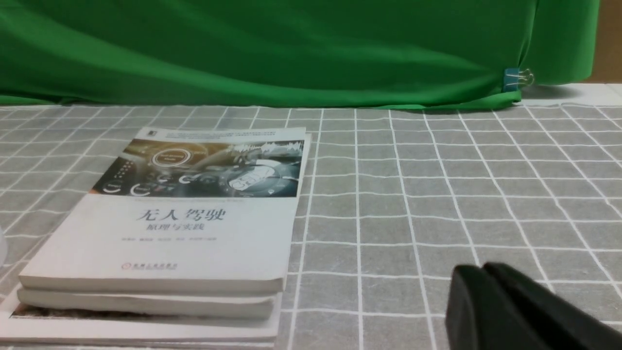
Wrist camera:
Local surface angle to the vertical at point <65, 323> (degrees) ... 81
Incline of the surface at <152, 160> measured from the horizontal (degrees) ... 5
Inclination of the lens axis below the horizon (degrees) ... 31
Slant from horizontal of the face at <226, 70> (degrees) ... 87
